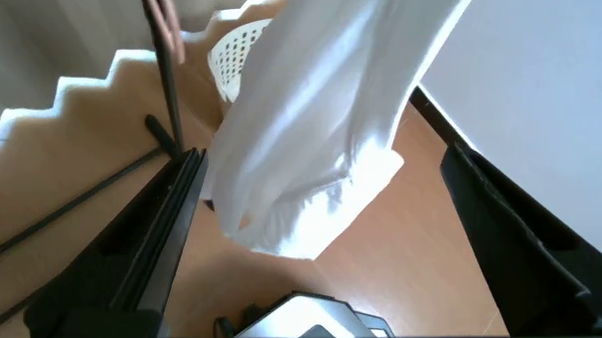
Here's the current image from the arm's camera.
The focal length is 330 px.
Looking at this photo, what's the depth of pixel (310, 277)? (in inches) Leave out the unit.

45.8

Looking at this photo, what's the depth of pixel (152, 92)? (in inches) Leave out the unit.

46.9

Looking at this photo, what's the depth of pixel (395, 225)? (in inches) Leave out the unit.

52.0

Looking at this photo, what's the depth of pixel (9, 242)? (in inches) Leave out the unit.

36.9

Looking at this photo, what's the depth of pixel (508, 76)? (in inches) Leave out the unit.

46.0

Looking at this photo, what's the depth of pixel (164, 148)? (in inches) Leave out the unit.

44.5

